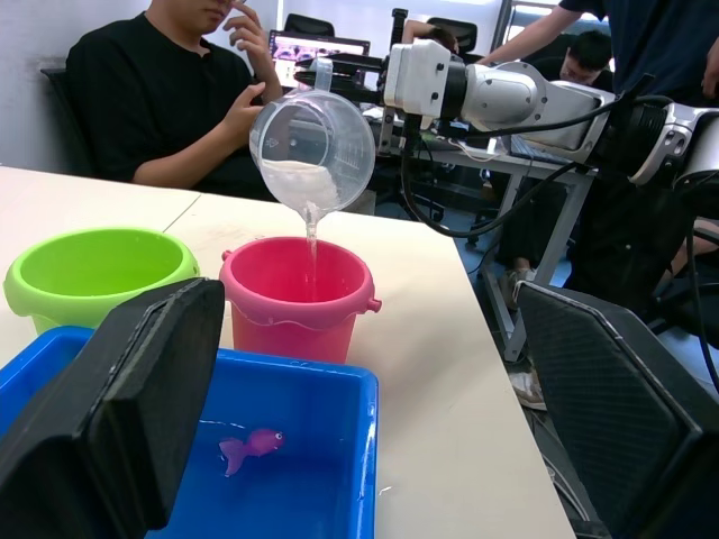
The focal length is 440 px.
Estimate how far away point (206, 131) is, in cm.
101.1
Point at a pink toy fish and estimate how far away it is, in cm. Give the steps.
Location: (265, 440)
Endpoints: (225, 458), (273, 431)
Size in pixels = sqrt((273 - 225)^2 + (458 - 431)^2) = 55 px
Physical size: about 3.3 cm
Distance = focal length * physical size / size in pixels = 440 * 3.3 / 55 = 26.4 cm
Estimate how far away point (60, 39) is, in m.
0.852
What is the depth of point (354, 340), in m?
0.414
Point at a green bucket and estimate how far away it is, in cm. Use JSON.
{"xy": [69, 280], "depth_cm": 33.6}
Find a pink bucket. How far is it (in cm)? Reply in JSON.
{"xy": [281, 319], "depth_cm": 29.1}
